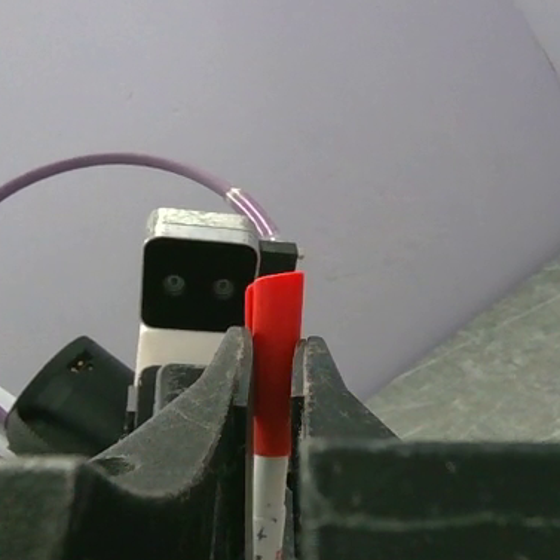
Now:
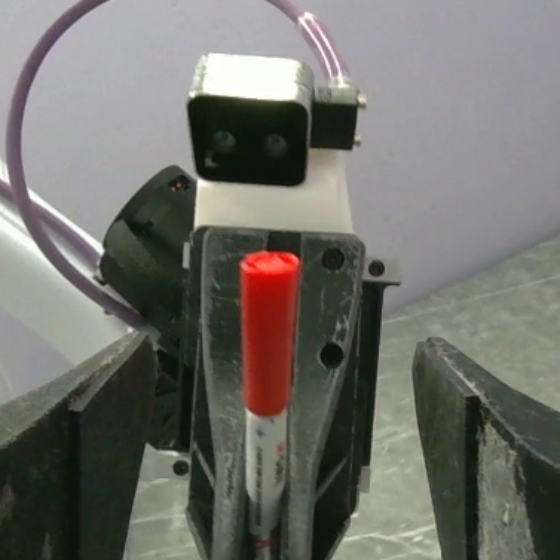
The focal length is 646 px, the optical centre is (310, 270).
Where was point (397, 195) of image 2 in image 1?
[398, 234]
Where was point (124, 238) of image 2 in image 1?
moved
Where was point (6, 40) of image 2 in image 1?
out of view
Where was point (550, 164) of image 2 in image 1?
[552, 167]
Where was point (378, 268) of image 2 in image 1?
moved
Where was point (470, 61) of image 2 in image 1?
[441, 83]
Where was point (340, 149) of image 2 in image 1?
moved
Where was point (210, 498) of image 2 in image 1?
moved
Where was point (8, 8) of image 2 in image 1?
out of view
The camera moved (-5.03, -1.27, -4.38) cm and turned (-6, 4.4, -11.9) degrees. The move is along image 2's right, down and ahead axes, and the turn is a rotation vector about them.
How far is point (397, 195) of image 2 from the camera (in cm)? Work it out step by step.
In image 1: (398, 234)
Lens distortion: small
Without the rotation = (398, 234) rotated by (6, -4.4, 11.9) degrees = (361, 180)
Disparity in x = 361 - 397 = -36 px
Pixels from centre = 361 - 310 = 51 px
Depth = (focal length · move right - pixels from centre · move ahead) / disparity = (646 · (-5.03) - 51 · (-4.38)) / (-36) = (-3249.38 - (-223.38)) / (-36) = -3026 / (-36) = 84.1 cm
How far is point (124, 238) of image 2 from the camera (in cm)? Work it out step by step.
In image 1: it moved, so can't triangulate
Depth ≈ 30.5 cm
